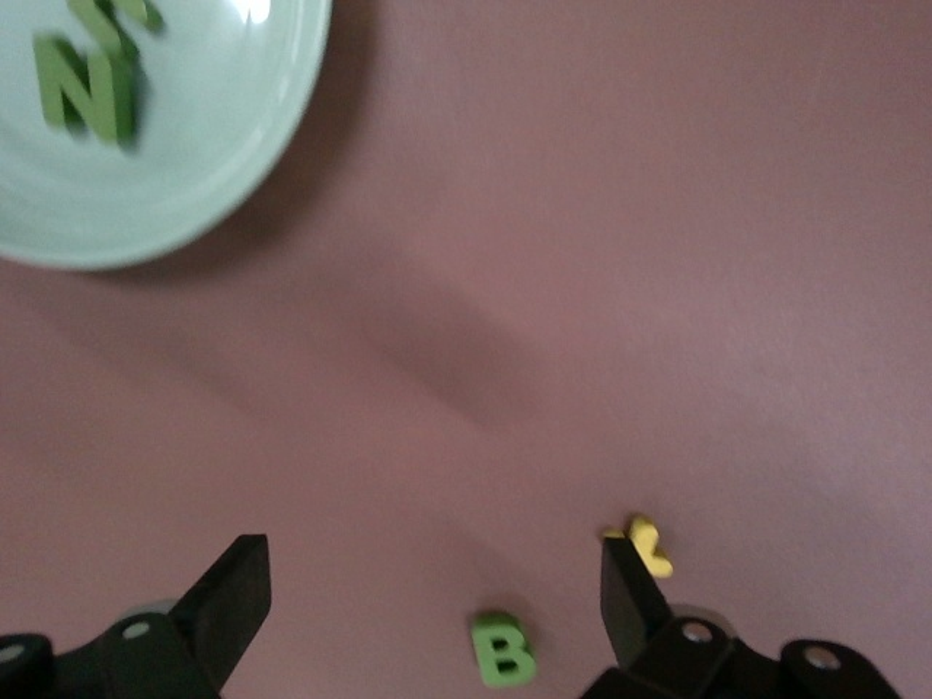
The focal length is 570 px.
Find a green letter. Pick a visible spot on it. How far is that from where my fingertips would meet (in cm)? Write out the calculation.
Where the fingertips would meet: pixel (435, 569), depth ~ 16.4 cm
Green letter: pixel (503, 651), depth ~ 24.9 cm
Forward = object depth - fingertip depth = 24.9 - 16.4 = 8.5 cm
Right of the fingertips ~ 2.5 cm
Down from the fingertips ~ 6.9 cm
Distance = sqrt(forward**2 + right**2 + down**2) = sqrt(8.5**2 + 2.5**2 + 6.9**2) = 11.2 cm
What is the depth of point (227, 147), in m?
0.205
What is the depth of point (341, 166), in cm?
21.3
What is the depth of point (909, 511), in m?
0.226
